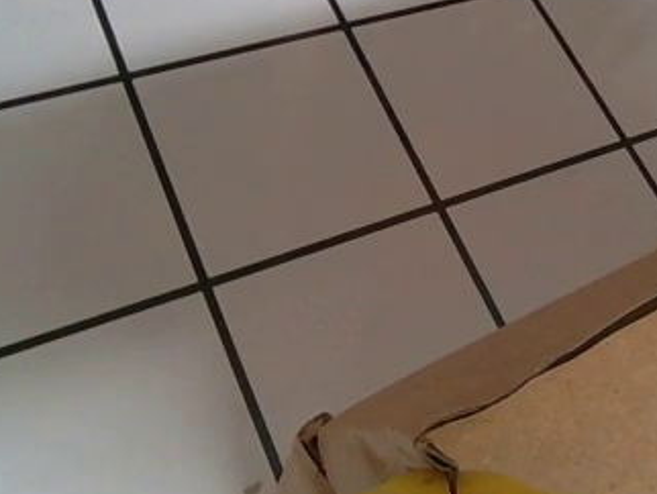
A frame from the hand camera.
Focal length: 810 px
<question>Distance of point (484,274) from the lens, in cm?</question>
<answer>32.3 centimetres</answer>
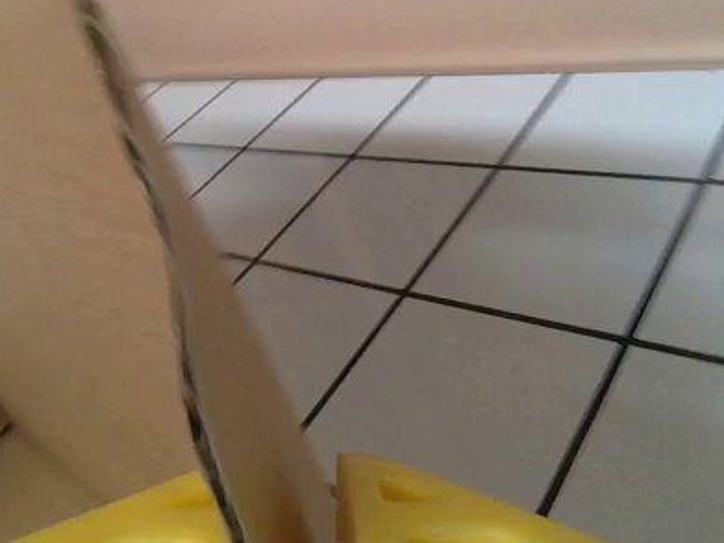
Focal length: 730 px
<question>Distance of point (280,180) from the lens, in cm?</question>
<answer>46.4 centimetres</answer>
